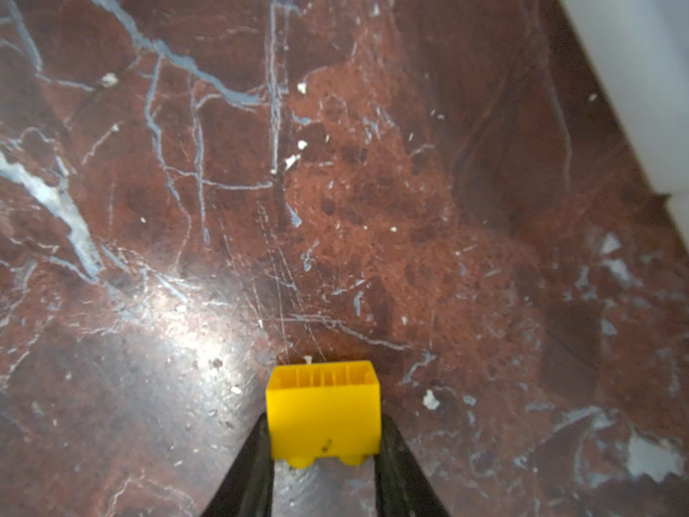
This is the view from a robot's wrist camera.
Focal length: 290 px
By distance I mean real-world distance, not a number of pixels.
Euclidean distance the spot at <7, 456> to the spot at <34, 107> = 109 mm.
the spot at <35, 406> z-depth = 89 mm.
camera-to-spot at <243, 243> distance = 90 mm.
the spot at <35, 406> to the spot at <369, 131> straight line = 139 mm.
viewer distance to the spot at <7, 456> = 90 mm.
